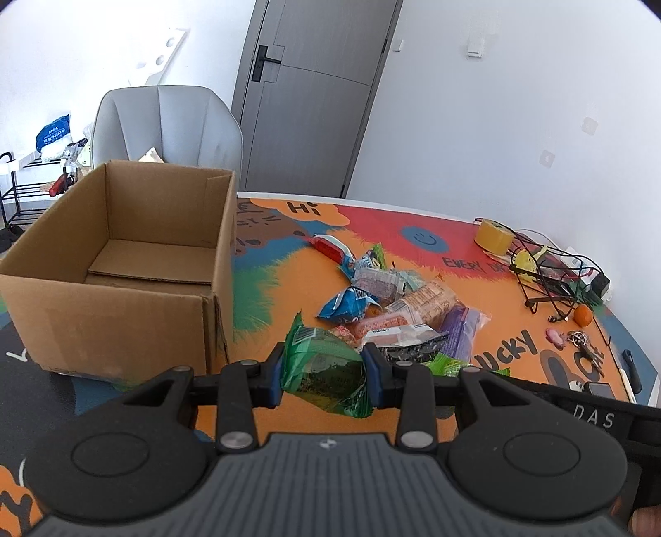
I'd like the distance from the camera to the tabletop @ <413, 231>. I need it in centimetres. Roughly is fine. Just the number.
53
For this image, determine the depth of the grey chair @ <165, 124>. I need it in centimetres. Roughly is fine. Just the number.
70
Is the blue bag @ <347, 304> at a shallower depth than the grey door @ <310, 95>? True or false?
True.
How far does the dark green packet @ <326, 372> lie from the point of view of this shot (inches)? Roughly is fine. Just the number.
5
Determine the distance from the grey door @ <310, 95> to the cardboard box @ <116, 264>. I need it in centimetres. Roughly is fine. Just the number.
174
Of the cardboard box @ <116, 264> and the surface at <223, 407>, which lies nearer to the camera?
surface at <223, 407>
